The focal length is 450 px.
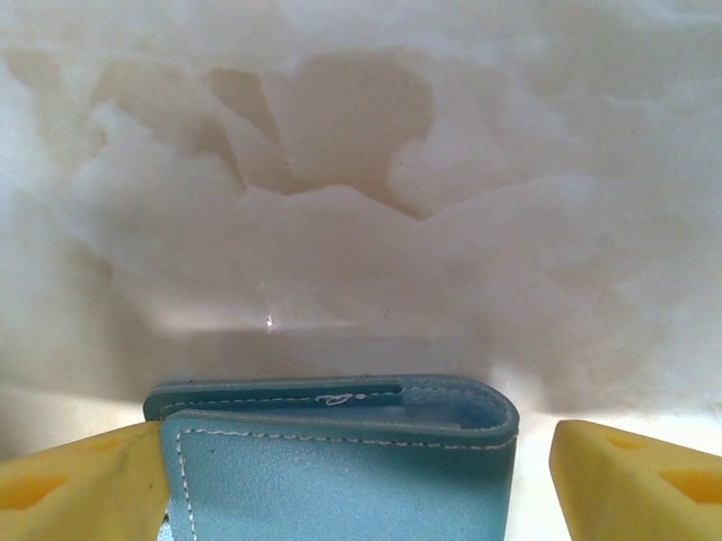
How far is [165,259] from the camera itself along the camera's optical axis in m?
0.090

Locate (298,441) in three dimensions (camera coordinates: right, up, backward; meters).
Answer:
(-0.012, -0.031, -0.083)

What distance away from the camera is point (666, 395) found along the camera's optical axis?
3.92 inches

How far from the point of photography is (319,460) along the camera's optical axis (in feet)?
0.275

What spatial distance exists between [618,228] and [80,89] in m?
0.104

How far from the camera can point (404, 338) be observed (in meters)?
0.096

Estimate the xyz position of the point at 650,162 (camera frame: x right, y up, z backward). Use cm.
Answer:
(5.4, 2.1, -8.2)

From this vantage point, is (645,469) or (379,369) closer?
(645,469)

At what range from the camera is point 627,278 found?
0.295ft

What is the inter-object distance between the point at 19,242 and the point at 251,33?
6.3 centimetres

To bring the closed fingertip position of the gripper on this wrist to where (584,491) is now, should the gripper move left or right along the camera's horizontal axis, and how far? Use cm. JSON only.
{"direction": "right", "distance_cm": 4.0}

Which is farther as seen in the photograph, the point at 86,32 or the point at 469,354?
the point at 469,354

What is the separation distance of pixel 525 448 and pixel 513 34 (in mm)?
89

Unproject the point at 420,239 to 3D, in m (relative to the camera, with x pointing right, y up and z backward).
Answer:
(0.012, 0.007, -0.088)

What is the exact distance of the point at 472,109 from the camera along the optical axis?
7.9 centimetres

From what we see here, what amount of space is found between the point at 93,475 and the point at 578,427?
0.277 feet

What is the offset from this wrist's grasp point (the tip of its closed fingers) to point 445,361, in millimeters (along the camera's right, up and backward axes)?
(18, 16, -4)

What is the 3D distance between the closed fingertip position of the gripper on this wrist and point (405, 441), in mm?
14

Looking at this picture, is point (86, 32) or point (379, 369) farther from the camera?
point (379, 369)

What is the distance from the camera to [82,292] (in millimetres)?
93

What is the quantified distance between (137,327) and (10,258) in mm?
29

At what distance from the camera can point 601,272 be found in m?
0.089

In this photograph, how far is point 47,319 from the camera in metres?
0.096

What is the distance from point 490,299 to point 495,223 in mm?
16
